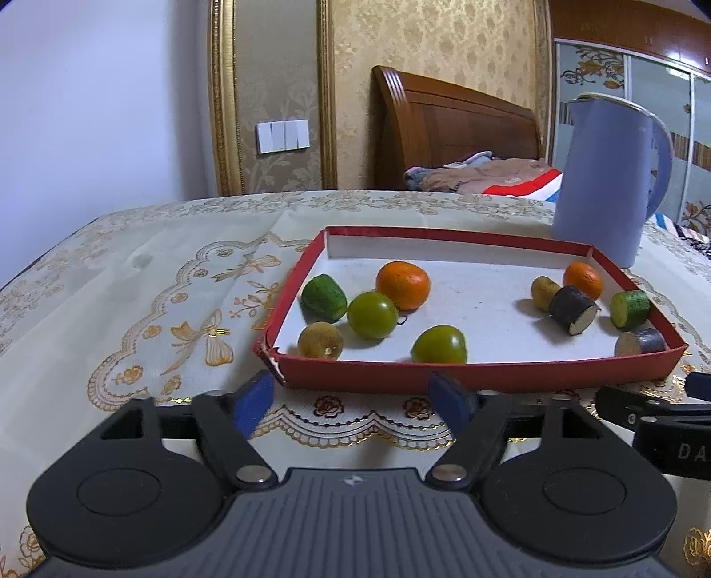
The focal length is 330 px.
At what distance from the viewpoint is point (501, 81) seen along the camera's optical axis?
1.70 m

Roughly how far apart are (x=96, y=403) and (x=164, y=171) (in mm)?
799

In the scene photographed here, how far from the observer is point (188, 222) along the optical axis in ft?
1.59

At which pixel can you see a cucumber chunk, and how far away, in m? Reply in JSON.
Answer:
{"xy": [323, 297], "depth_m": 0.246}

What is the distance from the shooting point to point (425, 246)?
338 millimetres

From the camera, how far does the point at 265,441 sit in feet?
0.54

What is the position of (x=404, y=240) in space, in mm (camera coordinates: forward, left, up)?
(338, -53, 56)

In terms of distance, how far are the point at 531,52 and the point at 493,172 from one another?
1.80 metres

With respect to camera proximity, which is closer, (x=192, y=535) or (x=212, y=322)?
(x=192, y=535)

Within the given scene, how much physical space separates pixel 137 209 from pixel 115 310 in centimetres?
45.5

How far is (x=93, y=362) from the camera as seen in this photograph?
20.7 centimetres

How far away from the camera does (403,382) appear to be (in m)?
0.18

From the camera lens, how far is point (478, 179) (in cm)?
110.2

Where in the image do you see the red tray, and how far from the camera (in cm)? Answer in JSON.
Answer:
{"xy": [489, 378], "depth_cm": 17.5}

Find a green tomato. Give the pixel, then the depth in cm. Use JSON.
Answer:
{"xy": [439, 345], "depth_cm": 19.1}

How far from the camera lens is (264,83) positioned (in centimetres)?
77.2

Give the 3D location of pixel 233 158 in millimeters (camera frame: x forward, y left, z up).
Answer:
(799, 320, 367)

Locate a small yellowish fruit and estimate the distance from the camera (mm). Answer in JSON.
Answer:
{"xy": [320, 340], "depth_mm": 209}

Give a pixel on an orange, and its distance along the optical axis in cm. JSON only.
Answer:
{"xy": [403, 285], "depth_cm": 25.4}

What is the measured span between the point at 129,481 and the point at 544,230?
1.804ft

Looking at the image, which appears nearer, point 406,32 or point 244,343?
point 244,343

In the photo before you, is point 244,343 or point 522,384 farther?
point 244,343

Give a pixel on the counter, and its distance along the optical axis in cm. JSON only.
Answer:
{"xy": [133, 285], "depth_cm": 31.3}
